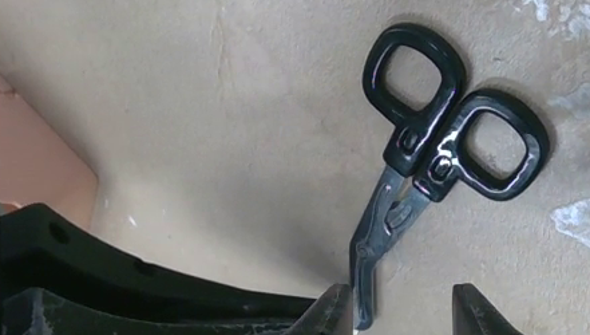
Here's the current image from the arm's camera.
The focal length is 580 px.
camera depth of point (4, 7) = 0.33 m.
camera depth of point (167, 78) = 0.26 m.
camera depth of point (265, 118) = 0.23 m.
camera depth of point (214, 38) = 0.23 m.
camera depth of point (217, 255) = 0.31 m.
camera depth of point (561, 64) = 0.15 m.
